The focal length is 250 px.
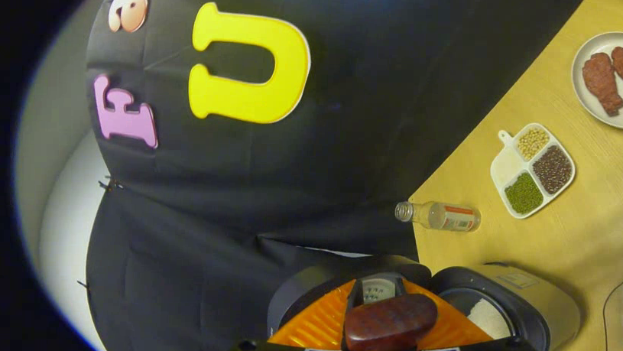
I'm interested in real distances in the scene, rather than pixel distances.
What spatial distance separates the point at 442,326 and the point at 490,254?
0.436 metres

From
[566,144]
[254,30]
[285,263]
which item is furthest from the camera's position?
[285,263]

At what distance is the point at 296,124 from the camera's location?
58.3 centimetres

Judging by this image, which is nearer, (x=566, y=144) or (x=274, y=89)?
(x=566, y=144)

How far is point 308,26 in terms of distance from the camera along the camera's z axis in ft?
1.306

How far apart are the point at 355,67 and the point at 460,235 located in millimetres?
490

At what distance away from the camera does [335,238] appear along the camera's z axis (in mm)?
934

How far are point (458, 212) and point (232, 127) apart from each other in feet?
1.888

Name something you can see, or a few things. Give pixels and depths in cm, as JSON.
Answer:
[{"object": "small bottle", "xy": [439, 215], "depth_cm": 40.7}]

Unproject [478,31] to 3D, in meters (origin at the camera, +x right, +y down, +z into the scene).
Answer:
(0.304, -0.341, 0.324)

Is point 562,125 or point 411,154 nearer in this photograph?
point 562,125

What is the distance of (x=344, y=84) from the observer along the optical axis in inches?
19.23

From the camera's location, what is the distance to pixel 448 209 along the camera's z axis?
40.6 cm

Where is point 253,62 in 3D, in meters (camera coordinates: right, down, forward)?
(-0.141, -0.268, 0.465)

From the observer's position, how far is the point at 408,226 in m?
0.868

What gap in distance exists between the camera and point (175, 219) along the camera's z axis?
0.927 meters

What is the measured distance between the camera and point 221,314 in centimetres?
76.5

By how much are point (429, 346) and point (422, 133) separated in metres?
0.574
